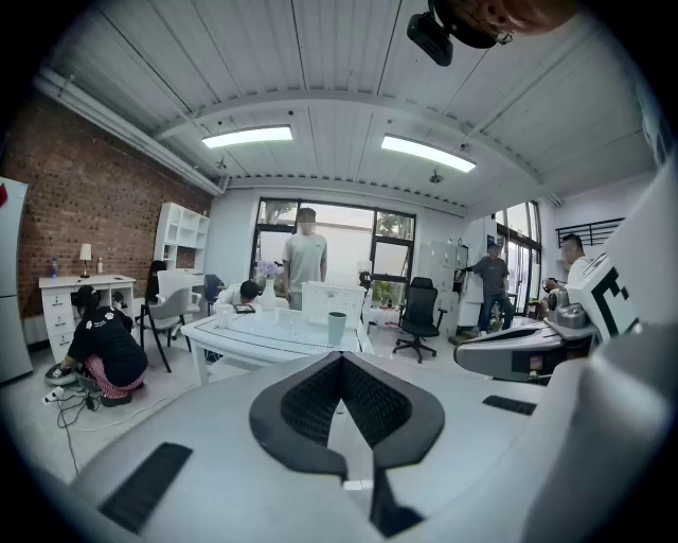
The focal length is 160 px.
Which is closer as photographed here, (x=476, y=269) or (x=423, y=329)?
(x=423, y=329)

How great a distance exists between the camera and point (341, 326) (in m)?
0.628

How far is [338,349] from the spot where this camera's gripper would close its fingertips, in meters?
0.537

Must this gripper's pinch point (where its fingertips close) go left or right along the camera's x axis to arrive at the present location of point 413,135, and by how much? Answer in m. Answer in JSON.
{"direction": "right", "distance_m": 0.949}

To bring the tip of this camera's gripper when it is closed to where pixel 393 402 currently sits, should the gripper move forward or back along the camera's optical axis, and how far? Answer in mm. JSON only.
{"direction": "back", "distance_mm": 47}

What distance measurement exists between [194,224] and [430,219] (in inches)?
191.54

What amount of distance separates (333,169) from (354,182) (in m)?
0.553

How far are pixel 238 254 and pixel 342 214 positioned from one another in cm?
238.7

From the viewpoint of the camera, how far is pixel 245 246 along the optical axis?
3.062 m

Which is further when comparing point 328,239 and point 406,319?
point 328,239

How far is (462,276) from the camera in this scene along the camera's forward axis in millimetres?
2654

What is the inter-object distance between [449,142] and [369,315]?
2.954 m

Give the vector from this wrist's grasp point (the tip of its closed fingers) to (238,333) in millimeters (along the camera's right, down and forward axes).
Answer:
(-425, 195, 479)

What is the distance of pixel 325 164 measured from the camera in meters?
2.486

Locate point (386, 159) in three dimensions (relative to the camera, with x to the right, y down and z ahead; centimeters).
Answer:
(75.2, -180.8, 214.9)

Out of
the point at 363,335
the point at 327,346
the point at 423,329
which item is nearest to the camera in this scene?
the point at 327,346

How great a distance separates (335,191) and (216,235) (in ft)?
9.073

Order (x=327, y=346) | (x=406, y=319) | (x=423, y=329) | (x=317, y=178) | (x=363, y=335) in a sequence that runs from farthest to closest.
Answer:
(x=317, y=178) → (x=406, y=319) → (x=423, y=329) → (x=363, y=335) → (x=327, y=346)

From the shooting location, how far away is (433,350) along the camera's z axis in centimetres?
207.6

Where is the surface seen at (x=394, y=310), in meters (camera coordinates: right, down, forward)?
(1.114, 0.709, 3.032)

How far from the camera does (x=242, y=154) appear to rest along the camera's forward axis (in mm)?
2138

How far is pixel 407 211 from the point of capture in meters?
3.279

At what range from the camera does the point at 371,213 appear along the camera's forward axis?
3384mm

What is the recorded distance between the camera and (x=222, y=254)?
3027mm

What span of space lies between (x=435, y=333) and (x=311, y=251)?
74.39 inches

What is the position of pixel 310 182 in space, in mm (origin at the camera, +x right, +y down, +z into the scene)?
(-550, -1846, 2949)
